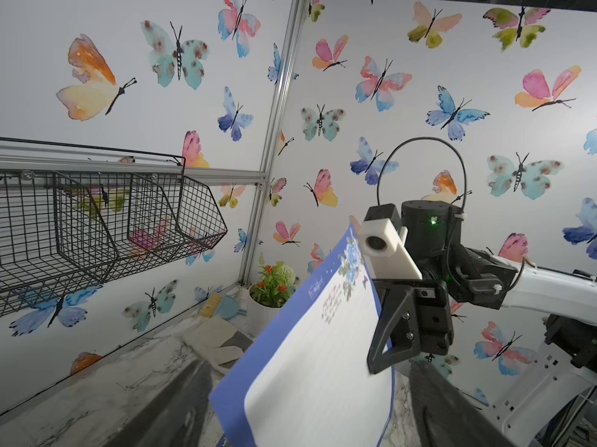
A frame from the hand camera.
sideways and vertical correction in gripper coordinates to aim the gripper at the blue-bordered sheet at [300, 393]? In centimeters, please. left: 0.4cm / down: 3.7cm
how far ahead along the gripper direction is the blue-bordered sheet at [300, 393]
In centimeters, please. roughly 1.4cm
